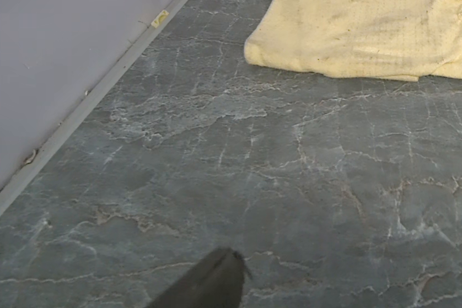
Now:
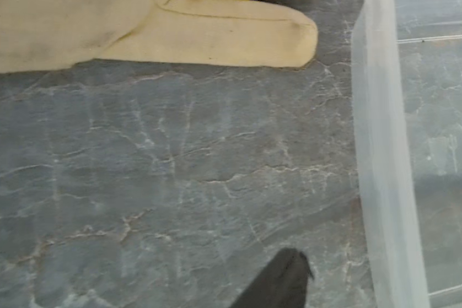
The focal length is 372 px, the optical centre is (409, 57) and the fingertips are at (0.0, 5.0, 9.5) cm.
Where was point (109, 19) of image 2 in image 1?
[440, 51]
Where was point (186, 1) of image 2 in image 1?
out of view
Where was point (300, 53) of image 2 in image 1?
out of view
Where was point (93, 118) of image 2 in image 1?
[430, 111]
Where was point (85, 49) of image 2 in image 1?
[429, 64]
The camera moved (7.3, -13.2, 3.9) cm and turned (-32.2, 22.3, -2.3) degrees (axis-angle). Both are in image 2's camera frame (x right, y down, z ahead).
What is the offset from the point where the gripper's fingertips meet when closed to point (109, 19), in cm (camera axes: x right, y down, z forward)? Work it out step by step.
In image 1: (440, 51)
Lens distortion: small
Without the rotation = (440, 51) rotated by (32.2, -22.3, 2.3) degrees = (284, -198)
Shift in y = -198 - 19 = -217 px
Pixels from centre = -198 - 57 = -255 px
Depth = (focal length * move down - pixels from centre * move ahead) / shift = (372 * (-13.2) - (-255) * 3.9) / (-217) = (-4910.4 - (-994.5)) / (-217) = -3915.9 / (-217) = 18.0 cm
Right of the camera: about -14.6 cm
Down from the camera: about -1.7 cm
Offset = (right, down, depth) - fingertips = (-14.6, -1.7, 18.0) - (0.0, 5.0, 9.5) = (-14.6, -6.7, 8.5) cm
Would closing now pinch that exact spot? no
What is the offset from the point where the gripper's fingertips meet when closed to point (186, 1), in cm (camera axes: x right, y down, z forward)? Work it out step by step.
In image 1: out of view, so can't triangulate
Depth: about 19.8 cm
Right of the camera: about -11.9 cm
Down from the camera: about -2.8 cm
Offset = (right, down, depth) - fingertips = (-11.9, -2.8, 19.8) - (0.0, 5.0, 9.5) = (-11.9, -7.8, 10.3) cm
Would closing now pinch that exact spot? no
